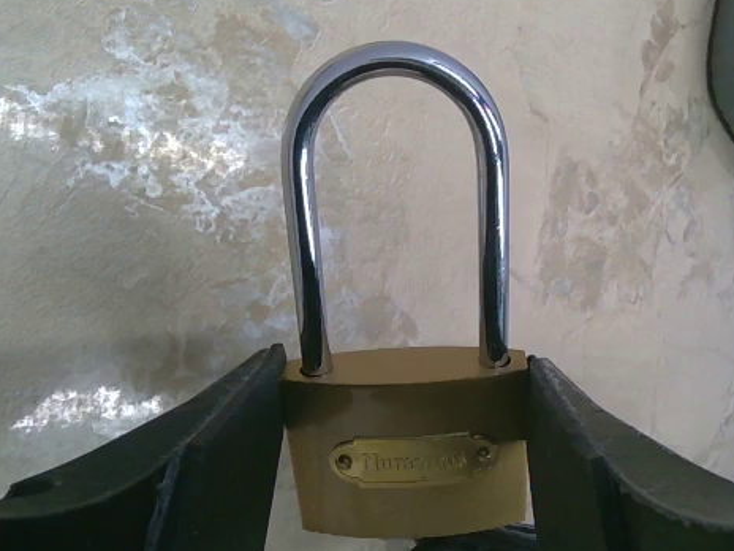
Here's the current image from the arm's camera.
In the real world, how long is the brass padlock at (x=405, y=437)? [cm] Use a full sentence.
The maximum extent of the brass padlock at (x=405, y=437) is roughly 10.9 cm.
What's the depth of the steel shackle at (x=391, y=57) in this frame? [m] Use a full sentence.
The steel shackle at (x=391, y=57) appears at a camera distance of 0.126 m.
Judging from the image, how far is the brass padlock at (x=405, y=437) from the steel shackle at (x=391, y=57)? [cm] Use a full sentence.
The steel shackle at (x=391, y=57) lies at a distance from the brass padlock at (x=405, y=437) of about 8.1 cm.
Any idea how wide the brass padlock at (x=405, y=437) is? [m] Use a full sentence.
Width-wise, the brass padlock at (x=405, y=437) comes in at 0.048 m.
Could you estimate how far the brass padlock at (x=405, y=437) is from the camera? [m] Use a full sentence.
Along the camera's viewing axis, the brass padlock at (x=405, y=437) is 0.137 m out.
